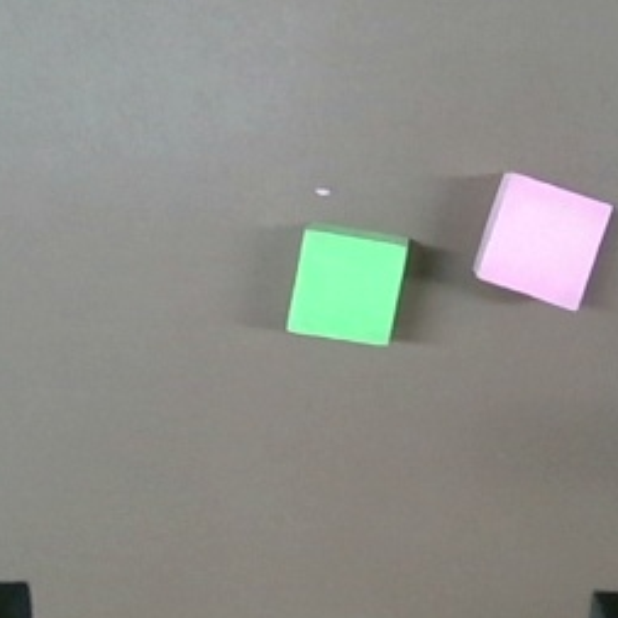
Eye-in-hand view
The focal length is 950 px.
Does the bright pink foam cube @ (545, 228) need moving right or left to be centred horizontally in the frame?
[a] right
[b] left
b
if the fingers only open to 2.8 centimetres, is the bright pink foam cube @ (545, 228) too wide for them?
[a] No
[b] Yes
b
